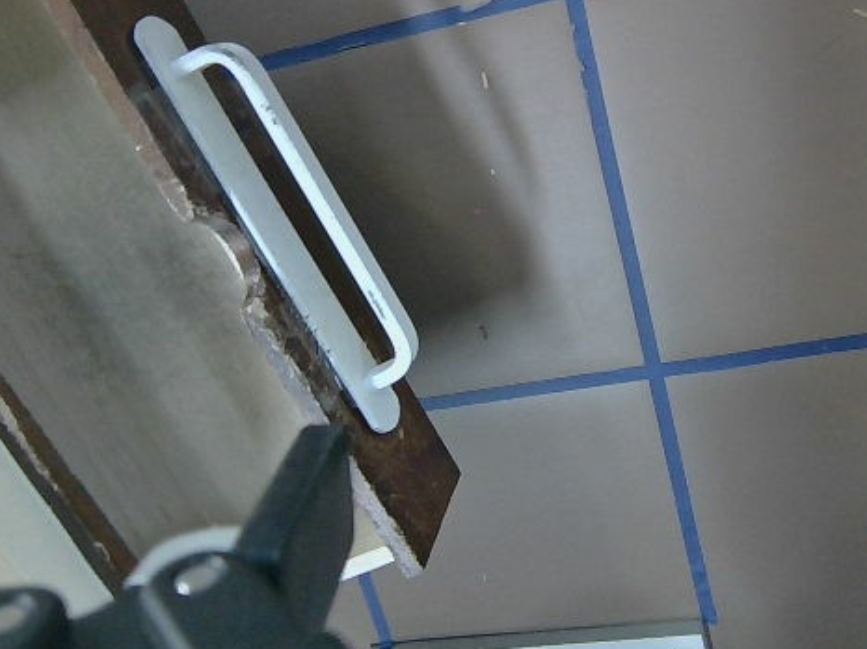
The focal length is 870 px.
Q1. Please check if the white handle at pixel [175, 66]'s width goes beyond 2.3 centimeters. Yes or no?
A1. yes

